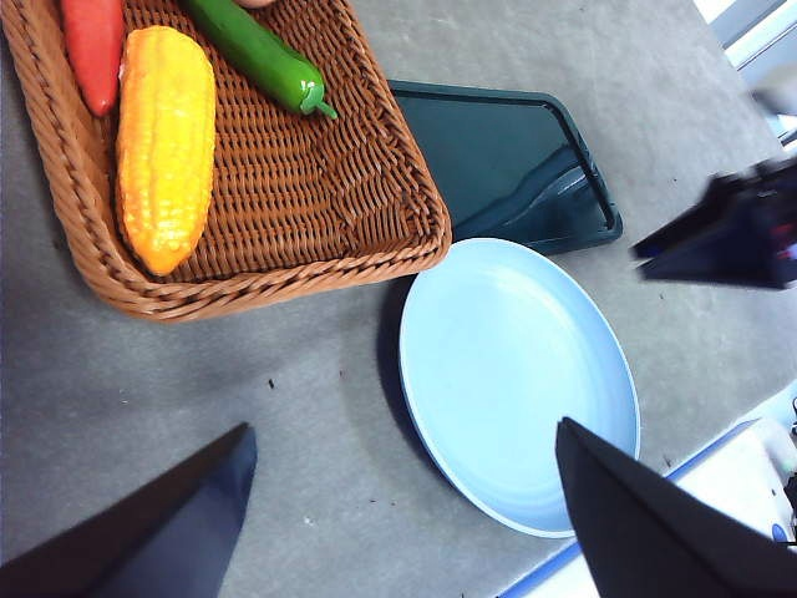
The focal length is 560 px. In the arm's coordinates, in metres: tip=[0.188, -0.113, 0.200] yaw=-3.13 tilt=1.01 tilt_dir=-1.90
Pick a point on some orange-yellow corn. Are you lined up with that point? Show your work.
Orange-yellow corn: at (166, 142)
Spot straight below the gripper: (224, 556)
Offset right in the image: about -0.070 m
Offset up in the image: about 0.166 m
Image right, in the arm's axes = (cos(yaw), sin(yaw)) = (cos(-3.13), sin(-3.13)) = (-1.000, -0.012)
Image up, in the arm's axes = (-sin(yaw), cos(yaw)) = (0.012, -1.000)
Move = offset right * image right + offset up * image up = -0.070 * (-1.000, -0.012) + 0.166 * (0.012, -1.000) = (0.072, -0.165) m
Target = tip + move = (0.188, -0.113) + (0.072, -0.165) = (0.260, -0.278) m
Length of the move = sqrt(0.072^2 + (-0.165)^2) = 0.180 m
Lined up (within 0.02 m)? 0.180 >= 0.02, so no
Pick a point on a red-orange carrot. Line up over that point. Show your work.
Red-orange carrot: at (94, 42)
Spot straight below the gripper: (224, 556)
Offset right in the image: about -0.117 m
Offset up in the image: about 0.228 m
Image right, in the arm's axes = (cos(yaw), sin(yaw)) = (cos(-3.13), sin(-3.13)) = (-1.000, -0.012)
Image up, in the arm's axes = (-sin(yaw), cos(yaw)) = (0.012, -1.000)
Move = offset right * image right + offset up * image up = -0.117 * (-1.000, -0.012) + 0.228 * (0.012, -1.000) = (0.120, -0.227) m
Target = tip + move = (0.188, -0.113) + (0.120, -0.227) = (0.308, -0.340) m
Length of the move = sqrt(0.120^2 + (-0.227)^2) = 0.257 m
Already lined up (within 0.02 m)? 0.257 >= 0.02, so no
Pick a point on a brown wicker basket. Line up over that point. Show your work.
Brown wicker basket: at (313, 187)
Spot straight below the gripper: (224, 556)
Offset right in the image: about 0.014 m
Offset up in the image: about 0.215 m
Image right, in the arm's axes = (cos(yaw), sin(yaw)) = (cos(-3.13), sin(-3.13)) = (-1.000, -0.012)
Image up, in the arm's axes = (-sin(yaw), cos(yaw)) = (0.012, -1.000)
Move = offset right * image right + offset up * image up = 0.014 * (-1.000, -0.012) + 0.215 * (0.012, -1.000) = (-0.011, -0.215) m
Target = tip + move = (0.188, -0.113) + (-0.011, -0.215) = (0.177, -0.328) m
Length of the move = sqrt((-0.011)^2 + (-0.215)^2) = 0.215 m
Already lined up (within 0.02 m)? 0.215 >= 0.02, so no
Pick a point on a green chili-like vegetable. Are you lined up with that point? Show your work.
Green chili-like vegetable: at (263, 56)
Spot straight below the gripper: (224, 556)
Offset right in the image: about -0.035 m (measured parallel to the ground, though from here the point appears right of the landing spot)
Offset up in the image: about 0.272 m
Image right, in the arm's axes = (cos(yaw), sin(yaw)) = (cos(-3.13), sin(-3.13)) = (-1.000, -0.012)
Image up, in the arm's axes = (-sin(yaw), cos(yaw)) = (0.012, -1.000)
Move = offset right * image right + offset up * image up = -0.035 * (-1.000, -0.012) + 0.272 * (0.012, -1.000) = (0.038, -0.272) m
Target = tip + move = (0.188, -0.113) + (0.038, -0.272) = (0.226, -0.385) m
Length of the move = sqrt(0.038^2 + (-0.272)^2) = 0.275 m
Lined up (within 0.02 m)? 0.275 >= 0.02, so no
